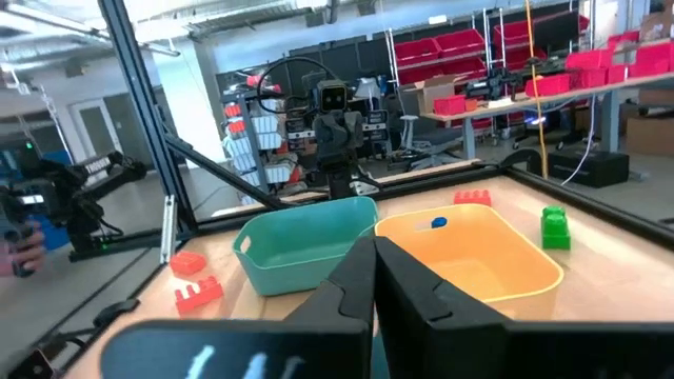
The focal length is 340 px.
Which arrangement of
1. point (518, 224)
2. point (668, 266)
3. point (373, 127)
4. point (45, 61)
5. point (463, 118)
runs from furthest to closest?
point (45, 61) → point (463, 118) → point (373, 127) → point (518, 224) → point (668, 266)

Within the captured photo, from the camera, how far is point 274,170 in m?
2.845

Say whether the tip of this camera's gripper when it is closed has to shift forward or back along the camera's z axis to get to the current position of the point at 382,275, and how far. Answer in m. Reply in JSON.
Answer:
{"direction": "back", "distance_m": 0.025}

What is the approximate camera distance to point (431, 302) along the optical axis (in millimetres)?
63

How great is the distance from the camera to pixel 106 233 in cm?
120.8

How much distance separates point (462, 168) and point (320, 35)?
429.7 centimetres

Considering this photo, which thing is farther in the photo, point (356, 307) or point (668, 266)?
point (668, 266)

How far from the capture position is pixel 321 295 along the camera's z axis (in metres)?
0.066

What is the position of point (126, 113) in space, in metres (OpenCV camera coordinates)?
(-2.838, -1.032, 4.494)

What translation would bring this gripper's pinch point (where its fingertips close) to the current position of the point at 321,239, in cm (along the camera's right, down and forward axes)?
(-3.9, 6.2, 44.7)

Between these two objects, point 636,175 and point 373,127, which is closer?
point 373,127

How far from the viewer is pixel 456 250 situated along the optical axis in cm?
43.6

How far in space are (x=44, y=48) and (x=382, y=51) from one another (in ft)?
13.924

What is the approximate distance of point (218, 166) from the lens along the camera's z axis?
72.0 cm

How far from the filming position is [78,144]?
445.1 cm

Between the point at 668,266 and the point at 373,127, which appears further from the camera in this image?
the point at 373,127

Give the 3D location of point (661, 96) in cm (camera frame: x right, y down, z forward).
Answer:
(282.4, -82.2, 293.5)

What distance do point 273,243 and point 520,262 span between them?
36.3 centimetres

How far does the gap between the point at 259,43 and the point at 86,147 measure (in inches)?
106.39

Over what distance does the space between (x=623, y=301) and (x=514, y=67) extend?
468.1 centimetres

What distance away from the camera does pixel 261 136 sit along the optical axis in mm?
2719

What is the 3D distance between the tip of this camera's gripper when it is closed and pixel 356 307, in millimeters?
49

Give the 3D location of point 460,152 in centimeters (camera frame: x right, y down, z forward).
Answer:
(140.0, -43.9, 389.2)

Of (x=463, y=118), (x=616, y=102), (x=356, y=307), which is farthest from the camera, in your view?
(x=616, y=102)

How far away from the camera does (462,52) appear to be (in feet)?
13.568

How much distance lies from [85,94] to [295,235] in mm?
5182

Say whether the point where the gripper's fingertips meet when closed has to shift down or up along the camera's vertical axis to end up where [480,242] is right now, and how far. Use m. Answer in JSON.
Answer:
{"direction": "down", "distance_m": 0.046}
